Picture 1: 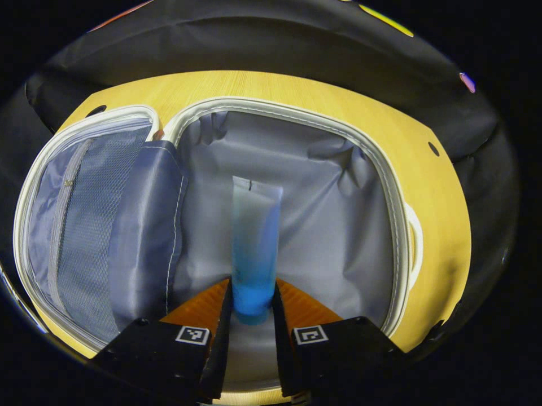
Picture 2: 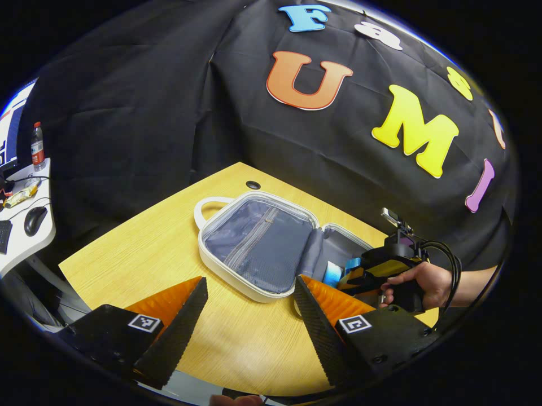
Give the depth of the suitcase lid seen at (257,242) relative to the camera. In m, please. approximately 0.340 metres
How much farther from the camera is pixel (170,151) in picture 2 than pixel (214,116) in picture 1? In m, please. 0.484 metres
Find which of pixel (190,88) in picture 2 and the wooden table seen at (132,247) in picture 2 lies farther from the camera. pixel (190,88) in picture 2
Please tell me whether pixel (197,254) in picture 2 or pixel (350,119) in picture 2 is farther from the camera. pixel (350,119) in picture 2
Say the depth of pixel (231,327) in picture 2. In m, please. approximately 0.213 metres
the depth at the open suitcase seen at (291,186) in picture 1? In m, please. approximately 0.187 metres
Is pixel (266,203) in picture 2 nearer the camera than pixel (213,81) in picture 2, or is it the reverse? pixel (266,203) in picture 2
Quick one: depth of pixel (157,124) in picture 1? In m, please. approximately 0.113 metres
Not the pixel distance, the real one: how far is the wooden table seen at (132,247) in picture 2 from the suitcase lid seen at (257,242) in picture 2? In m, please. approximately 0.248 metres
